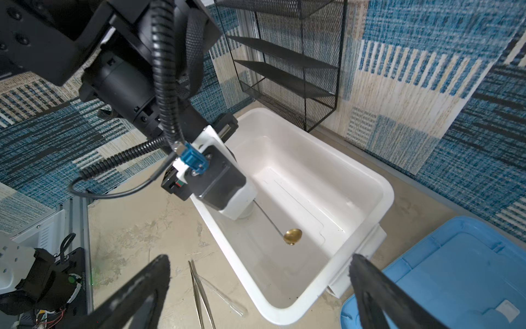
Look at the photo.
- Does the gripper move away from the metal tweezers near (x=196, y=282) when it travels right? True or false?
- True
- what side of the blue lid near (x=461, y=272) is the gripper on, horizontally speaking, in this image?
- Left
